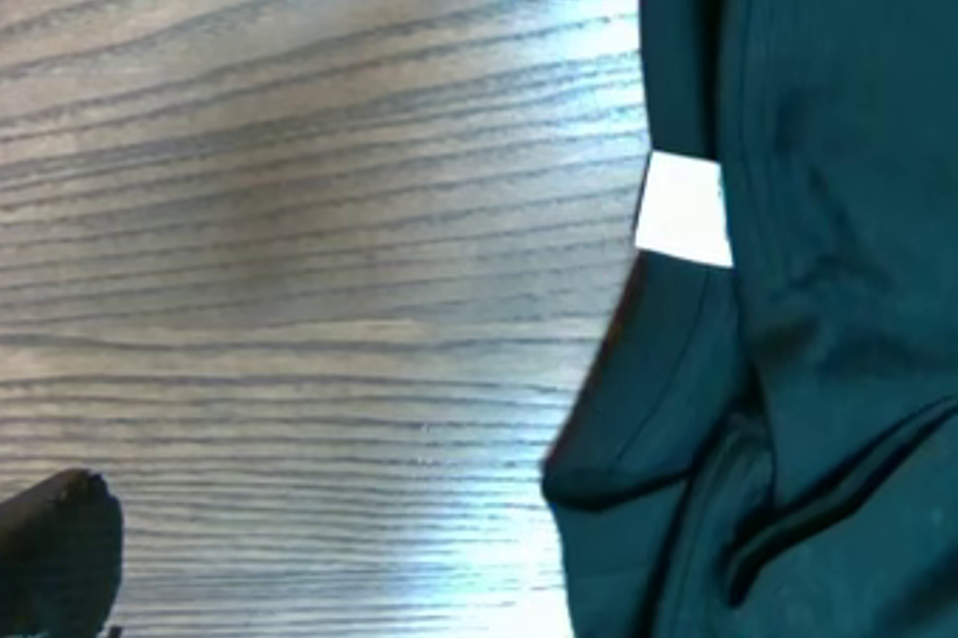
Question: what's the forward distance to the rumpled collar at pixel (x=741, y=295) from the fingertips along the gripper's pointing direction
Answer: 5.4 in

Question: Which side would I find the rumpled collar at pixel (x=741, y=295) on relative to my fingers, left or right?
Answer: right

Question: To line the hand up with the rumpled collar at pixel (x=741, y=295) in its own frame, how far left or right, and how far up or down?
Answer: right by 1.9 in / down by 2.3 in

